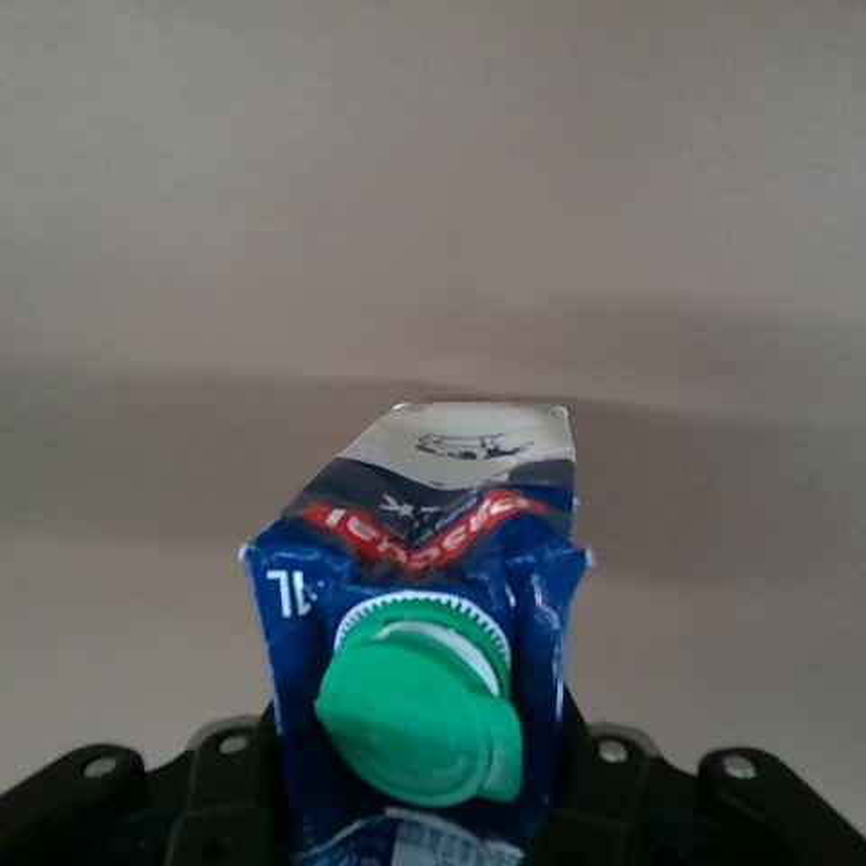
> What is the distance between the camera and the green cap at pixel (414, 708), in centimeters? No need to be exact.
11 cm
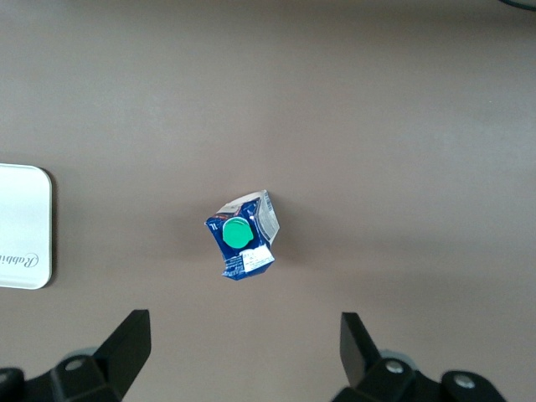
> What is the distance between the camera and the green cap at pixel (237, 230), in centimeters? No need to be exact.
35 cm
